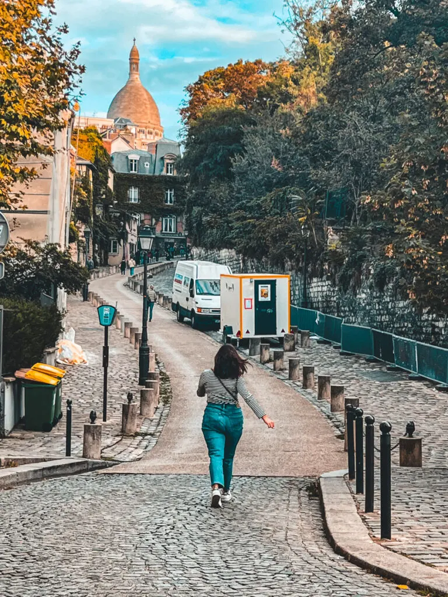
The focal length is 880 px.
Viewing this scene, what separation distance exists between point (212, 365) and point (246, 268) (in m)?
24.7

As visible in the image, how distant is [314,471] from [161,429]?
5.09m

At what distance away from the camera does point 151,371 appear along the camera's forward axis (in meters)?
21.3

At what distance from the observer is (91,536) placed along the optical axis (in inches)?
276

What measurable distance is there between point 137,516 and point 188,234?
5895 cm

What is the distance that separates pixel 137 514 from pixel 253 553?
1927 millimetres

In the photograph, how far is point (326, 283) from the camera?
3622cm

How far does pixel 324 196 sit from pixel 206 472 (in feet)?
105

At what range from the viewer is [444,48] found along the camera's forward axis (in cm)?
2503

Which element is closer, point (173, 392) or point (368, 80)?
point (173, 392)

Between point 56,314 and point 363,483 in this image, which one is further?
point 56,314

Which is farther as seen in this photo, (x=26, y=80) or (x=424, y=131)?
(x=424, y=131)

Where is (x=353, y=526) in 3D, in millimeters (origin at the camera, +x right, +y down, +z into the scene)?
(1072, 1886, 7230)

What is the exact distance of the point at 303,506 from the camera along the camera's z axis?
884cm

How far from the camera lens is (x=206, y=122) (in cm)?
6091

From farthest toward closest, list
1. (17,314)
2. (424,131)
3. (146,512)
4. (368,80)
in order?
(368,80) → (424,131) → (17,314) → (146,512)

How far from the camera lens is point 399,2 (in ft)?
113

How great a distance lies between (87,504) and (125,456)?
493 centimetres

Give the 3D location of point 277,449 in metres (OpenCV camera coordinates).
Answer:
(0.84, 2.35, 13.65)

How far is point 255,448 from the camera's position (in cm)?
1380

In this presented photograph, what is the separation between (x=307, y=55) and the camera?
60250mm

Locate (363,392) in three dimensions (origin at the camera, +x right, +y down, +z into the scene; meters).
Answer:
(3.15, 2.11, 19.75)

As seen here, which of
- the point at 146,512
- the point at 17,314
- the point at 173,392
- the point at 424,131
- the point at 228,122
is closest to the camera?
the point at 146,512
